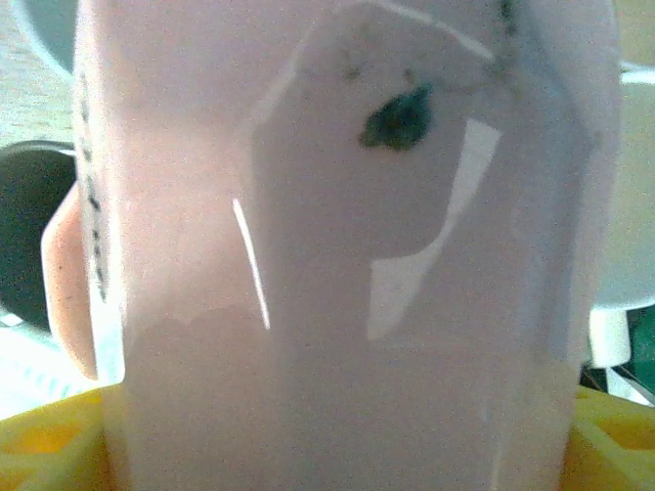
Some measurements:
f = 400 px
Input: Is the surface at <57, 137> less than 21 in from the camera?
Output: Yes.
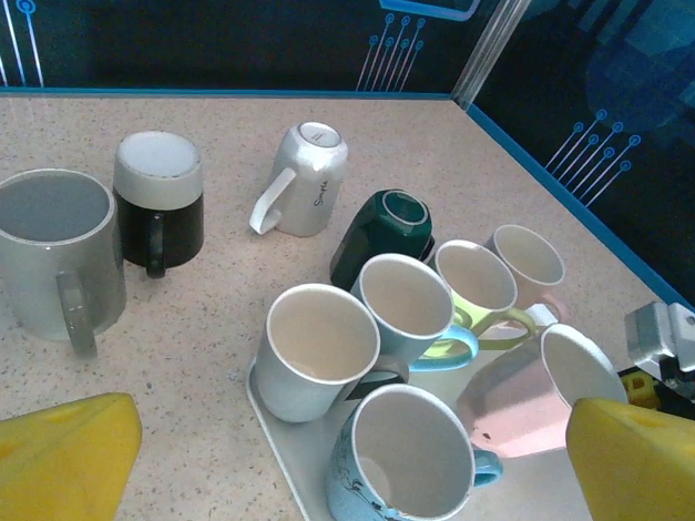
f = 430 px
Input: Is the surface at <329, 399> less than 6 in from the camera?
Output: No.
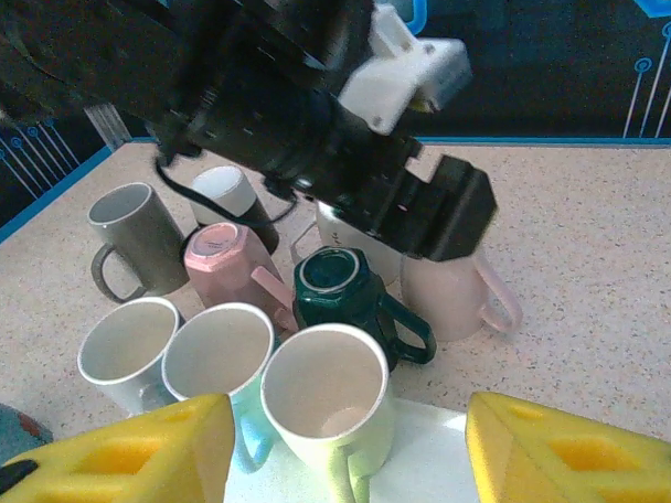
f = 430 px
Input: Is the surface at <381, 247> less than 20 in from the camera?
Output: Yes.
